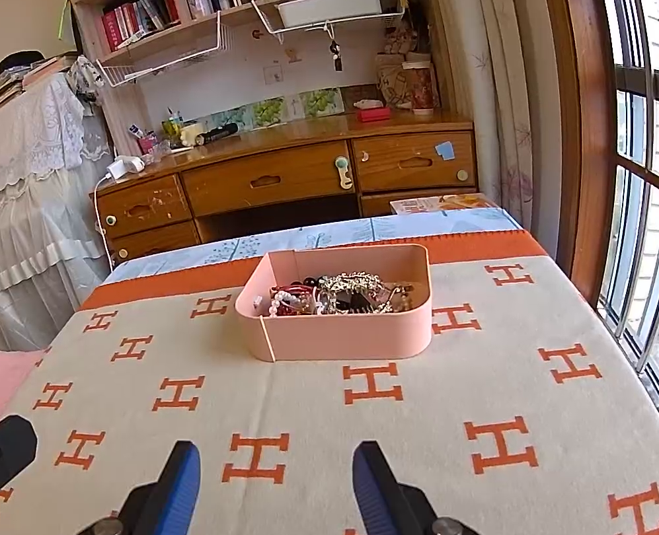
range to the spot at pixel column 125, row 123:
1347 mm
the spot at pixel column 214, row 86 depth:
1473 mm
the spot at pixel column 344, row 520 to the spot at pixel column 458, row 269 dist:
315 mm
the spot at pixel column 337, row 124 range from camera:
1191 mm
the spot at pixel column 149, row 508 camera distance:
70 mm
